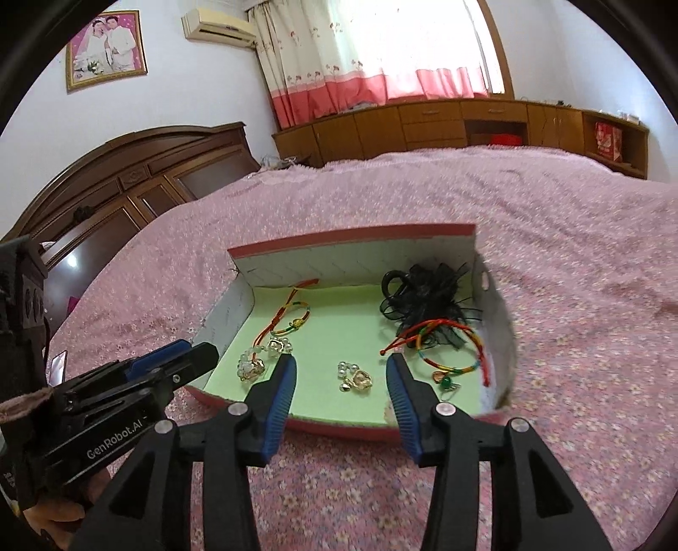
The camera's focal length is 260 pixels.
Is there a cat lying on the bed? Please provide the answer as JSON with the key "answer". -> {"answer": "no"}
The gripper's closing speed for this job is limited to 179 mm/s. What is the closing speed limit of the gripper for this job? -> 179 mm/s
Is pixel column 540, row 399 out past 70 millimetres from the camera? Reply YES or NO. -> YES.
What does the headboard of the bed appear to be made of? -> The headboard appears to be made of dark wood.
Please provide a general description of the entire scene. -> The photo shows a bedroom in which an open box holding jewellery and a black ribbon-like item rests on a bed with a pink floral cover. Black gripper jaws with blue inner pads extend into the foreground. Behind the bed are wooden cabinets, a curtained window, a wall-mounted air conditioner and a framed picture of a couple.
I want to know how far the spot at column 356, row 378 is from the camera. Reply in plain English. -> 209 millimetres or so.
